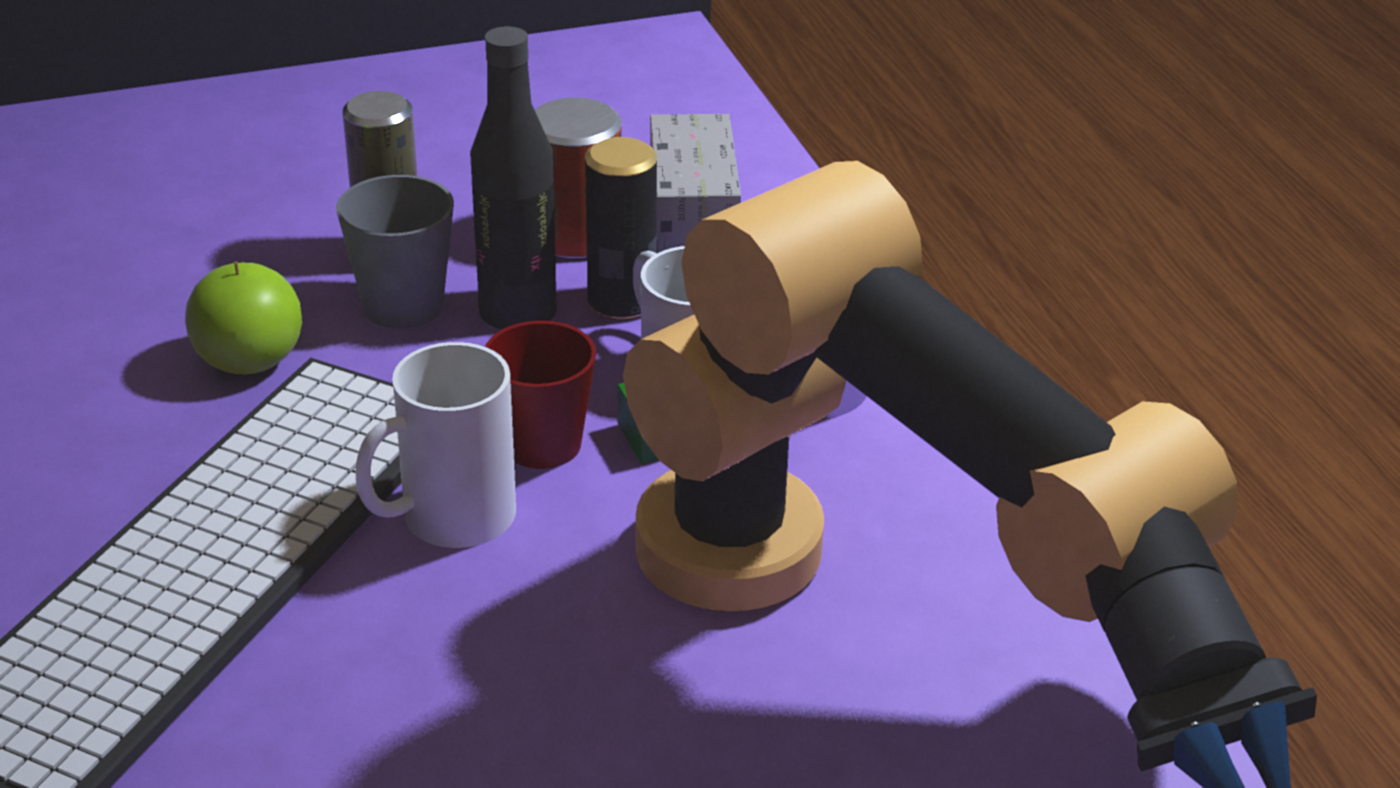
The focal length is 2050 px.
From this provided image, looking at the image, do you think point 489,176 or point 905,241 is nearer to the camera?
point 905,241

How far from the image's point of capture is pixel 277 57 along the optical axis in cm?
188.3

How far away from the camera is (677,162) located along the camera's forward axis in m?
1.614

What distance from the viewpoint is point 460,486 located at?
1323 millimetres

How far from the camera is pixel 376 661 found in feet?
4.156

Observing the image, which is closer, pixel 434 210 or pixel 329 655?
pixel 329 655

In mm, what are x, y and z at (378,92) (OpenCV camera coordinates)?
(-247, -231, 1575)

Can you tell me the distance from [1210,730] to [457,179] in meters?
0.895

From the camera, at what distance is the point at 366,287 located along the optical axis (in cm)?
153.7

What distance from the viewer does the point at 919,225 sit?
2935mm

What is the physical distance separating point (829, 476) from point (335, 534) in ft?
1.112

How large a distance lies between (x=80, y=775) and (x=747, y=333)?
453 mm

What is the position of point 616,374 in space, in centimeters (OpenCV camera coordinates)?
(-6.2, -1.4, 151.3)

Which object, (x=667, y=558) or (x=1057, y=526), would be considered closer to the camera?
(x=1057, y=526)

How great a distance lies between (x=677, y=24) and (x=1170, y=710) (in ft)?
3.523

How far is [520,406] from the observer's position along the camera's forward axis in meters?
1.381

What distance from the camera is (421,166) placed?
5.743 ft

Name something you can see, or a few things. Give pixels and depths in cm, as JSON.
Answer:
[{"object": "mug", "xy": [448, 446], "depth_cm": 130.3}]
